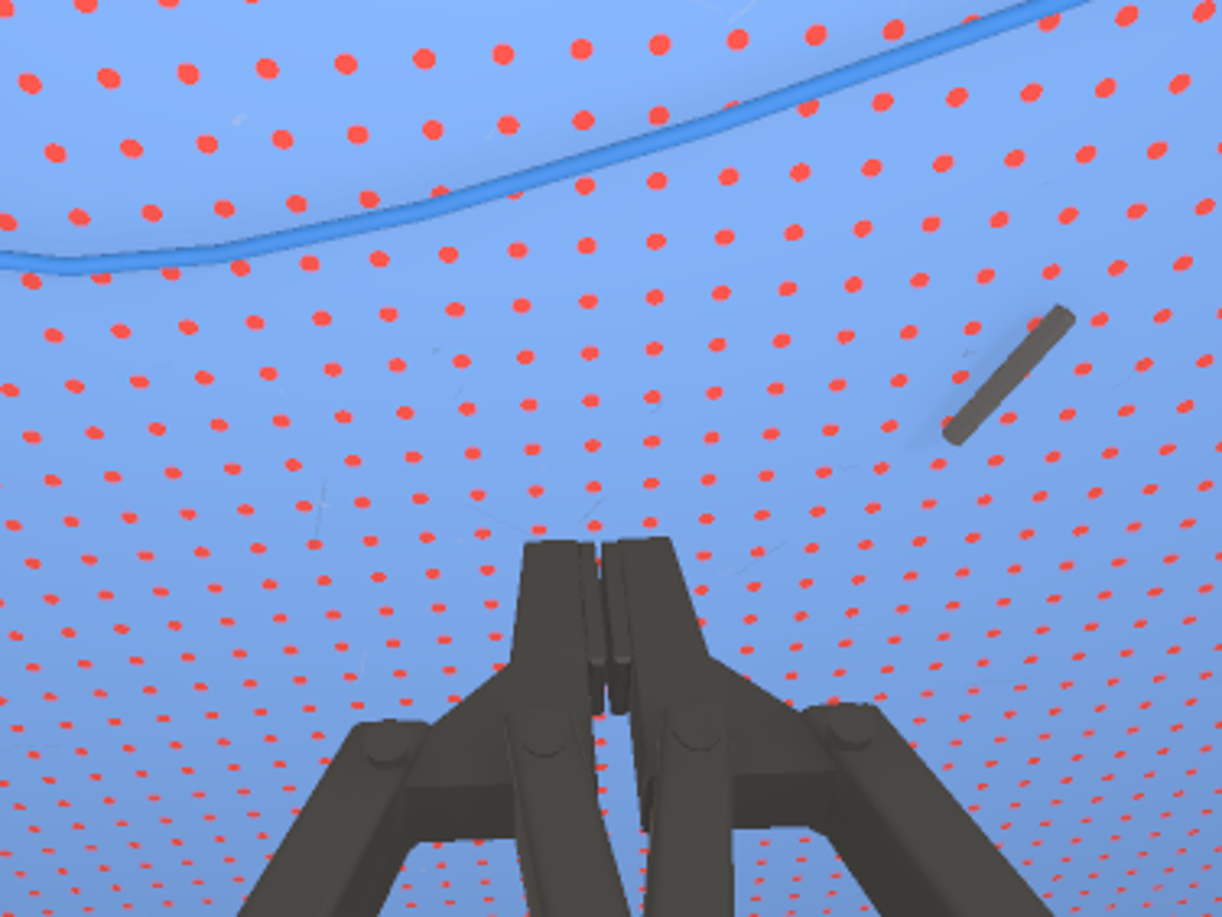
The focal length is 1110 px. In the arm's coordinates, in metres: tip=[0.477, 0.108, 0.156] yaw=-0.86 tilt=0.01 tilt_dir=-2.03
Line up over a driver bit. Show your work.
Driver bit: at (1009, 375)
Where the gripper would land: (567, 286)
Gap right in the picture ≈ 0.075 m
Gap up in the picture ≈ -0.018 m
Picture right, in the arm's axes = (cos(yaw), sin(yaw)) = (cos(-0.86), sin(-0.86)) = (0.652, -0.758)
Picture up, in the arm's axes = (-sin(yaw), cos(yaw)) = (0.758, 0.652)
Move = gap right · picture right + gap up · picture up = 0.075 · (0.652, -0.758) + (-0.018) · (0.758, 0.652) = (0.035, -0.069) m
Goal = tip + move = (0.477, 0.108) + (0.035, -0.069) = (0.512, 0.039) m
Length of the move = √(0.035² + (-0.069)²) = 0.077 m
Already lined up (within 0.02 m)? 0.077 ≥ 0.02, so no
